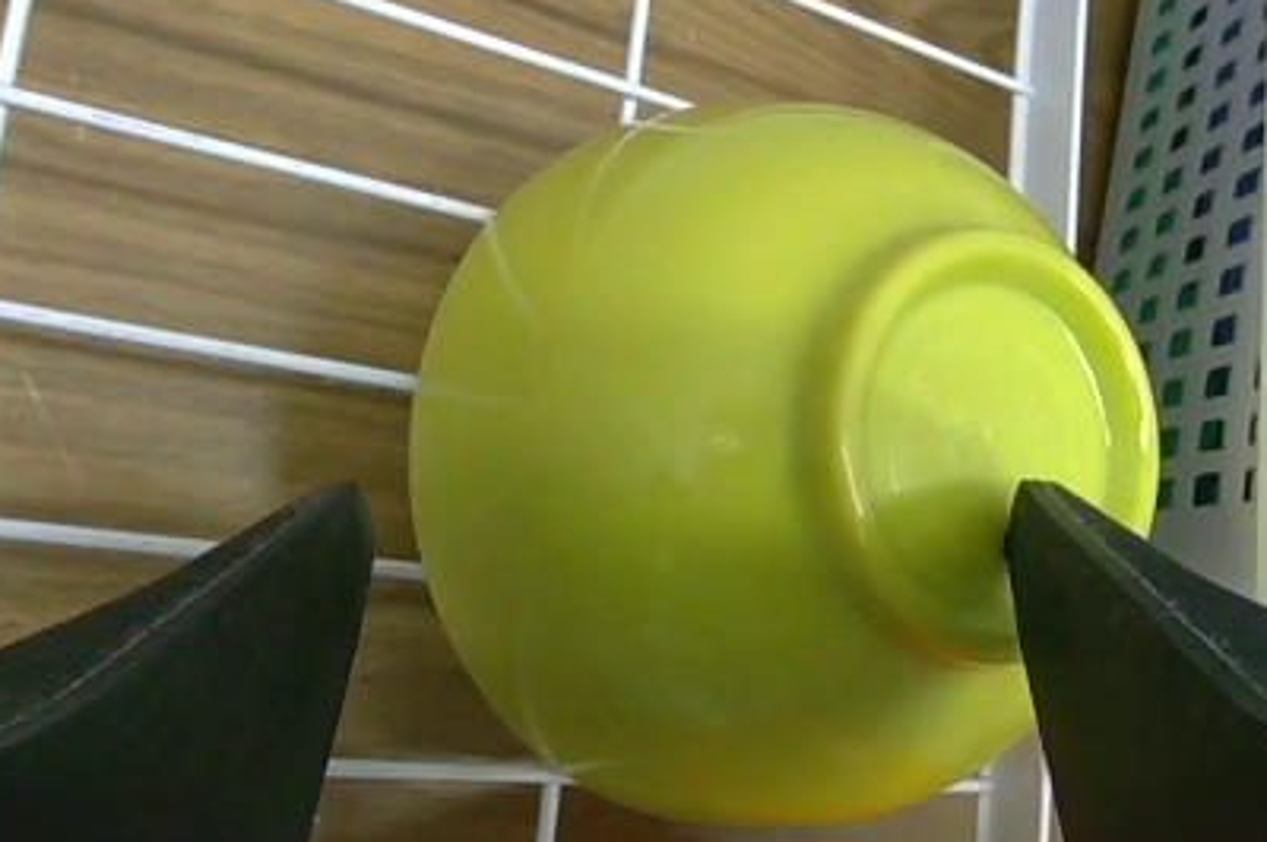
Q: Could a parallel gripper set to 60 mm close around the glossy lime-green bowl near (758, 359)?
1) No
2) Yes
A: 1
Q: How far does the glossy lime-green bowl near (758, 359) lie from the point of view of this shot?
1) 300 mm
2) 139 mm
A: 2
